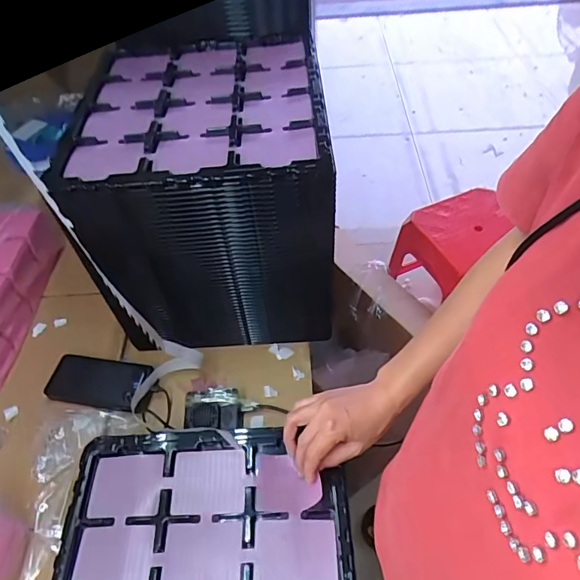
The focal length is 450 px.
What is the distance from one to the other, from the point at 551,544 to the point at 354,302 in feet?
3.05

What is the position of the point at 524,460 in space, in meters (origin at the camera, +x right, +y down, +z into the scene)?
(0.119, 0.086, 0.230)

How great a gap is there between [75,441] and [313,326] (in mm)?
394

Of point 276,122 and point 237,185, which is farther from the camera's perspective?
point 276,122

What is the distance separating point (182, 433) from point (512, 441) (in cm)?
46.2

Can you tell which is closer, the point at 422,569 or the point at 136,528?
the point at 422,569

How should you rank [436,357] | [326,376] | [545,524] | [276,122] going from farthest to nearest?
1. [326,376]
2. [276,122]
3. [436,357]
4. [545,524]

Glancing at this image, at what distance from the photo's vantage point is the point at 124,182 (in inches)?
20.34

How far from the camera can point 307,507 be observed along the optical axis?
534mm

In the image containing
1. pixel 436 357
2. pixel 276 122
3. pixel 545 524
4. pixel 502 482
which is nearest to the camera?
pixel 545 524

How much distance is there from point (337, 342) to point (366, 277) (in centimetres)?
20.3

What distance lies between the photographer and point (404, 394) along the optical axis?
51.8 cm

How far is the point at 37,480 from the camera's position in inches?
24.28

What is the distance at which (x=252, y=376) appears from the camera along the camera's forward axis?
0.73 meters

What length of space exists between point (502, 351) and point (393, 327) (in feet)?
3.04

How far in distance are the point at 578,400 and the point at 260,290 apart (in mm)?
503

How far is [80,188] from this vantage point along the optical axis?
1.681ft

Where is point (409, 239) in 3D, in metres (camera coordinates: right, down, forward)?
(0.353, -0.150, 1.345)

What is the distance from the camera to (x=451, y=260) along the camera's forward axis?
124.9cm

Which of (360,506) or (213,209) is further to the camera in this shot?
(360,506)

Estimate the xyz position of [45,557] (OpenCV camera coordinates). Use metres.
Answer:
(-0.299, 0.328, 0.555)

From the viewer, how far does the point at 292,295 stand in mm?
707

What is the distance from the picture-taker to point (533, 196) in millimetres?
368
